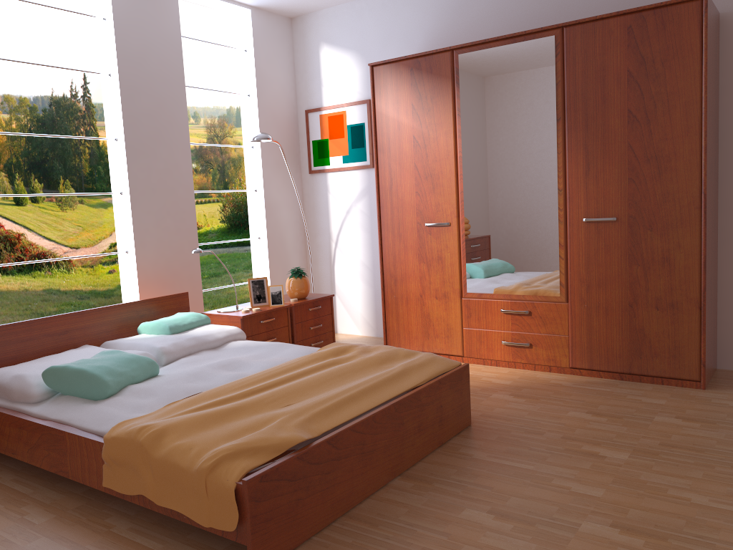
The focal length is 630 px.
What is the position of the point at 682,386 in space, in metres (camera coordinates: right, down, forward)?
(1.68, 0.59, 3.38)

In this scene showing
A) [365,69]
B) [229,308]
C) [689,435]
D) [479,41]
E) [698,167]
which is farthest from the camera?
[365,69]

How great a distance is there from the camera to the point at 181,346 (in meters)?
3.34

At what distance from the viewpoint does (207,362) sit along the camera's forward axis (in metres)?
3.25

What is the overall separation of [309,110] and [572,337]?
9.17 feet

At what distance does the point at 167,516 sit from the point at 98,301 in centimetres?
420

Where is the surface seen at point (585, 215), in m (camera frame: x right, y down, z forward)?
(1.23, -0.34, 3.56)

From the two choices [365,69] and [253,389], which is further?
[365,69]

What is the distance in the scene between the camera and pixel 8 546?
2.10m

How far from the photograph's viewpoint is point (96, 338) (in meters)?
3.55

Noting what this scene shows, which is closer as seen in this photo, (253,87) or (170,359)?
(170,359)

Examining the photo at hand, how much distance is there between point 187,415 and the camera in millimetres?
2268

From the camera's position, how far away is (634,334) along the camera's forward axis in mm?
3489

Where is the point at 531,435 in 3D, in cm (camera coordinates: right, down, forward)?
(73, 71, 282)

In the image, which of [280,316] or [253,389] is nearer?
[253,389]

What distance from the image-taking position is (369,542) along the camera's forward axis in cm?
200

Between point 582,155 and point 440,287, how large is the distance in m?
1.21

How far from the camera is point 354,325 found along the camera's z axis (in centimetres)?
519

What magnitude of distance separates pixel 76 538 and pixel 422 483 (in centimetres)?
122

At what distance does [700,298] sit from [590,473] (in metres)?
1.39

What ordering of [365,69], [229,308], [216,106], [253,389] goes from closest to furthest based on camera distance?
1. [253,389]
2. [229,308]
3. [365,69]
4. [216,106]

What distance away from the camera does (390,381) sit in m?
2.64

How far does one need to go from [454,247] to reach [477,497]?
2.05 meters
